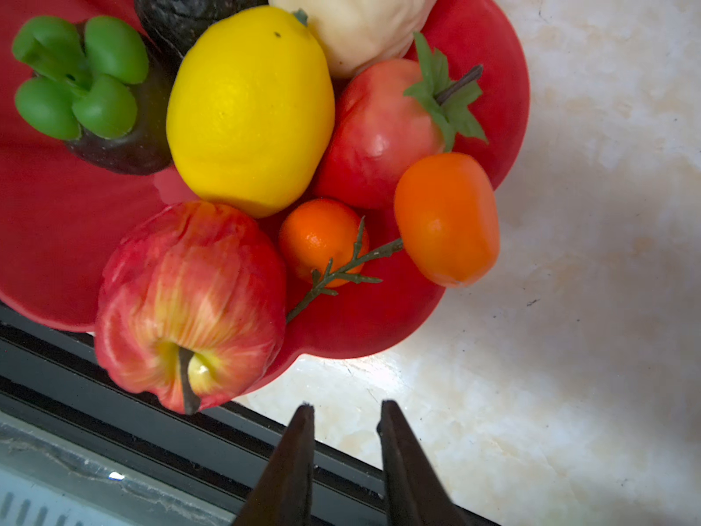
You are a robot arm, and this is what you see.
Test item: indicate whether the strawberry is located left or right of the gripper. Right.
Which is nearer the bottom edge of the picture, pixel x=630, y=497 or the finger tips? Pixel x=630, y=497.
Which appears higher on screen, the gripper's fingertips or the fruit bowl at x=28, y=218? The fruit bowl at x=28, y=218.
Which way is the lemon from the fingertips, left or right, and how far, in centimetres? Left by 3.5 cm.
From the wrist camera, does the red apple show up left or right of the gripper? Left.
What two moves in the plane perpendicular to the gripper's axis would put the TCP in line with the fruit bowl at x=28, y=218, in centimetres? Left by 14.8 cm, then up by 4.0 cm.
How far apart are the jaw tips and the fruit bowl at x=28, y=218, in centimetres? Roughly 16.7 cm.
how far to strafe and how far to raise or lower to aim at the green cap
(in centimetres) Left by 10.2 cm, then up by 8.9 cm.
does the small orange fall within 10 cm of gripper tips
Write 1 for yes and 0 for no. 1
